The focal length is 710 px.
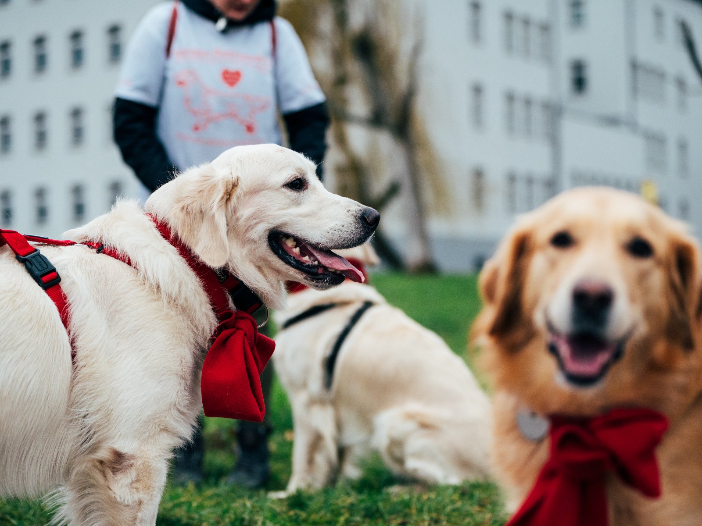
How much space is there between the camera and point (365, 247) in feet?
15.1

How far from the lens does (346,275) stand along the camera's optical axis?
3102 millimetres

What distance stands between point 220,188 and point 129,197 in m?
0.55

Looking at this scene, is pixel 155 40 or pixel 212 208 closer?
pixel 212 208

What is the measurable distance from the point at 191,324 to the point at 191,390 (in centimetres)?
25

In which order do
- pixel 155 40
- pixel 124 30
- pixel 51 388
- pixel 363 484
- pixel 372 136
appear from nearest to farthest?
pixel 51 388
pixel 155 40
pixel 363 484
pixel 372 136
pixel 124 30

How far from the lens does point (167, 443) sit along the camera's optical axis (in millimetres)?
2555

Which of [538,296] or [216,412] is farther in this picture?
[216,412]

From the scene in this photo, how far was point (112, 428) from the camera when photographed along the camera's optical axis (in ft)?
8.13

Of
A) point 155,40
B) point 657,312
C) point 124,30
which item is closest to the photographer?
point 657,312

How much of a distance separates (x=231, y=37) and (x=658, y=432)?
9.73ft

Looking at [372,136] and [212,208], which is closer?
[212,208]

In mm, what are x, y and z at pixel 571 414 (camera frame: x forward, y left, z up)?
(2109, -652, -451)

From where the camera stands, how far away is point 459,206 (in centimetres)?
2769

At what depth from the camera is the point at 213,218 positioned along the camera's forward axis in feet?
9.13

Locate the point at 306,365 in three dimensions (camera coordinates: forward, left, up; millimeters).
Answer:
(4650, 290, -668)

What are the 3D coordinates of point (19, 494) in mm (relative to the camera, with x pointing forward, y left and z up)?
(2529, 1174, -820)

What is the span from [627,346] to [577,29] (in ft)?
133

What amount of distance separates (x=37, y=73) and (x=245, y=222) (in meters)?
33.7

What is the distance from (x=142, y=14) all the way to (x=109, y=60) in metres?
2.59

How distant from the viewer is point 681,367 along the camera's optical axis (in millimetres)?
1987

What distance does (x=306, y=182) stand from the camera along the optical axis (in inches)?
124

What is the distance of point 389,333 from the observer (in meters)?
4.56
